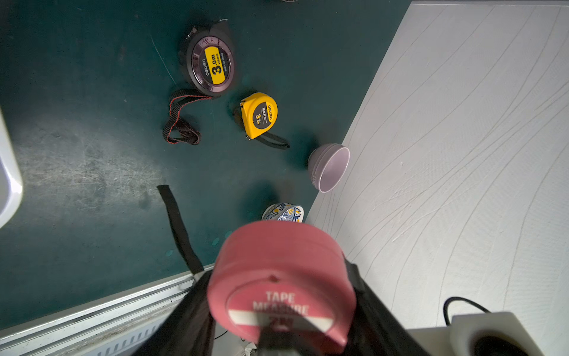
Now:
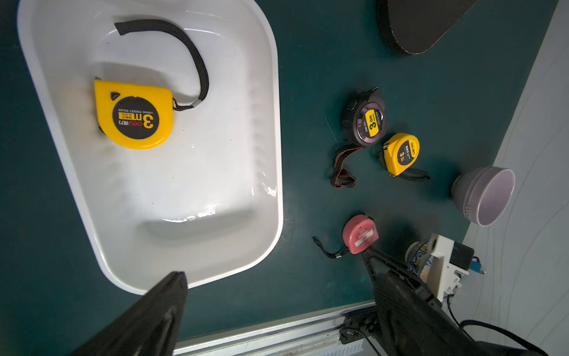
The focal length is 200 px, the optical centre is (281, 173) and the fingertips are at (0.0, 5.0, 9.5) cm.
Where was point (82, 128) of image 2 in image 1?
out of view
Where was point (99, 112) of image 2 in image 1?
out of view
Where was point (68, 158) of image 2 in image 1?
out of view
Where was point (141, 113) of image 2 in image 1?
out of view
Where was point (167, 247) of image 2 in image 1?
out of view
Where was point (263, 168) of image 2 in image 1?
out of view
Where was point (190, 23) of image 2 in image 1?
out of view
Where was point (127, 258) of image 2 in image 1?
out of view
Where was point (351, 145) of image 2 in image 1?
[194, 90]
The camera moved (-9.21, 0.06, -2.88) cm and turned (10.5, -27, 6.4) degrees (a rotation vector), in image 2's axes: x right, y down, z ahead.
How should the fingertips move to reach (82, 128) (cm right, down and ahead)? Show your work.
Same point in image 1: out of view, so can't triangulate
Depth: about 15.7 cm
Right of the camera: about -15.7 cm
Down from the camera: about -3.3 cm
From the fingertips = (right, down, depth) - fingertips = (-15.7, -3.3, 15.7) - (0.0, 5.0, 9.5) = (-15.7, -8.3, 6.2) cm
Between the fingers? no
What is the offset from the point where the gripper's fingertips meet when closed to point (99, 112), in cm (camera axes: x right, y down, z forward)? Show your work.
Same point in image 1: out of view, so can't triangulate
Depth: about 16.7 cm
Right of the camera: about -15.3 cm
Down from the camera: about -4.7 cm
From the fingertips = (right, down, depth) - fingertips = (-15.3, -4.7, 16.7) - (0.0, 5.0, 9.5) = (-15.3, -9.7, 7.2) cm
Between the fingers? no
